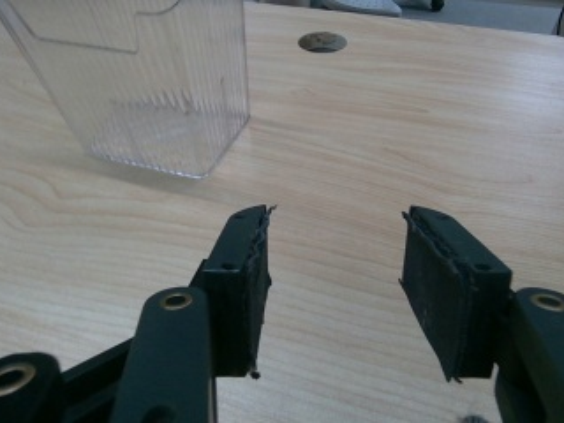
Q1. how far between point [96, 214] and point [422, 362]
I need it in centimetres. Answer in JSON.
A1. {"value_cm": 19.9}

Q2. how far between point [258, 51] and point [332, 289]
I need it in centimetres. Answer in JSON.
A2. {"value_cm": 27.2}

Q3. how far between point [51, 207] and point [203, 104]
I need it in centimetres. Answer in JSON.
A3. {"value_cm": 11.4}

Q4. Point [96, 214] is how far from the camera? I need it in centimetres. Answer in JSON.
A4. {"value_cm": 23.7}

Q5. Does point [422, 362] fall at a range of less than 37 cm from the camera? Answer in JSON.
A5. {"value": true}

